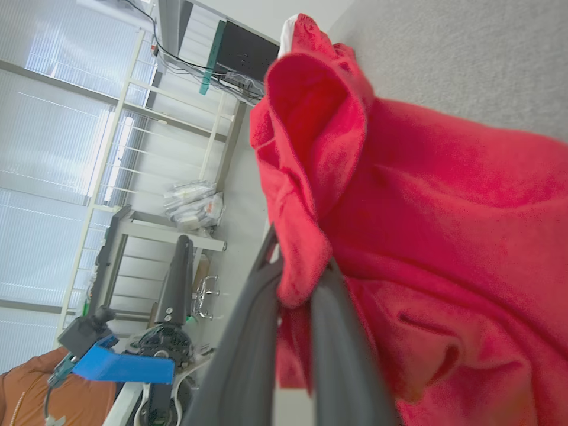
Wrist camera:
Let me know the depth of the spot at pixel <34, 65>. Use a full sentence. -> The distance between the lens and the spot at pixel <34, 65> is 2.48m.
I'm checking: the spot at pixel <29, 103> further than 2m from the camera? Yes or no? -> Yes.
What's the depth of the spot at pixel <133, 203> in this frame? Use a full sentence. -> The spot at pixel <133, 203> lies at roughly 2.82m from the camera.
Between the spot at pixel <552, 77> and the spot at pixel <12, 158>, which is at greater depth? Use a full sentence. -> Depth comparison of the spot at pixel <552, 77> and the spot at pixel <12, 158>: the farther is the spot at pixel <12, 158>.
what is distance of the spot at pixel <30, 175> to the camera
Use a full sentence. -> The range from the camera to the spot at pixel <30, 175> is 2.62m.
What is the depth value of the spot at pixel <61, 68>? Use a full sentence. -> The spot at pixel <61, 68> is at a depth of 2.53m.
Straight-line distance, the spot at pixel <133, 203> to the spot at pixel <34, 65>? Use a full sentence. -> Going straight from the spot at pixel <133, 203> to the spot at pixel <34, 65> covers 1.42m.
Give me the direct distance from the spot at pixel <12, 158> to the spot at pixel <61, 68>. Use a full sentence. -> In the real scene, the spot at pixel <12, 158> and the spot at pixel <61, 68> are separated by 0.90m, point to point.
